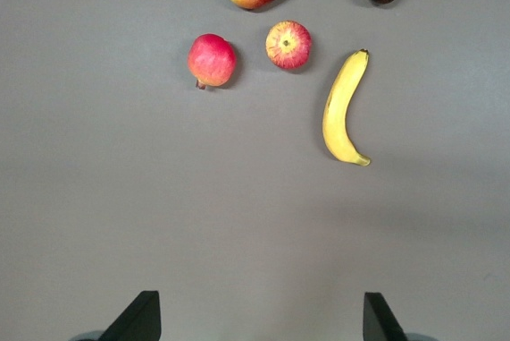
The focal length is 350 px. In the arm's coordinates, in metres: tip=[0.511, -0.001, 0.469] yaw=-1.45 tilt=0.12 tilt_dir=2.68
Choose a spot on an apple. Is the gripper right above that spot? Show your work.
Apple: pixel (288, 46)
Going straight down, the gripper lands at: (294, 164)
Error right in the image ≈ -0.003 m
Error up in the image ≈ 0.193 m
Image right, in the arm's axes = (cos(yaw), sin(yaw)) = (cos(-1.45), sin(-1.45)) = (0.121, -0.993)
Image up, in the arm's axes = (-sin(yaw), cos(yaw)) = (0.993, 0.121)
Move = error right × image right + error up × image up = -0.003 × (0.121, -0.993) + 0.193 × (0.993, 0.121) = (0.191, 0.026) m
Target = tip + move = (0.511, -0.001) + (0.191, 0.026) = (0.702, 0.025) m
Distance to move = √(0.191² + 0.026²) = 0.193 m
Lined up (within 0.02 m)? 0.193 ≥ 0.02, so no
